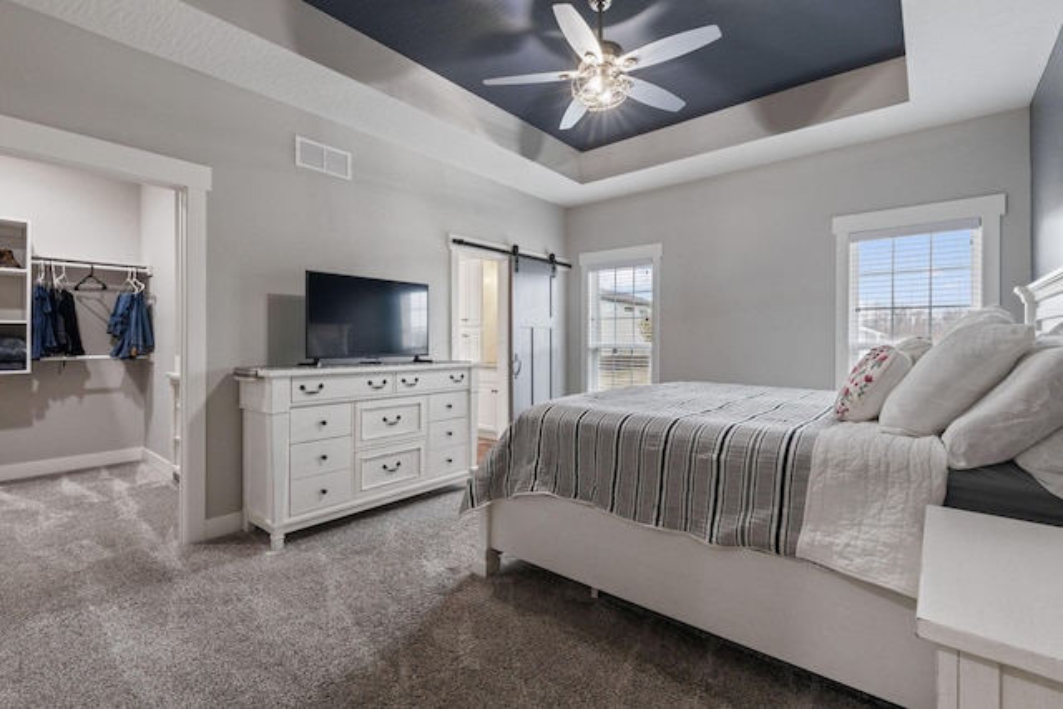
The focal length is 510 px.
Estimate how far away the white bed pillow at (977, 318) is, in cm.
186.7
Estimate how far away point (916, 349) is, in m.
2.10
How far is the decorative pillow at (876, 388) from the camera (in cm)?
185.9
